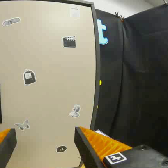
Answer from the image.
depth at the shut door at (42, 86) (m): 0.369
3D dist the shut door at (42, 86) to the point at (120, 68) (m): 0.917
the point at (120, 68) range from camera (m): 1.142
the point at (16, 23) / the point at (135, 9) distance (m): 1.731
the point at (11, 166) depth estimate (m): 0.353
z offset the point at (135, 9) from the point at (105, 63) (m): 0.313
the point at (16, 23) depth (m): 0.311
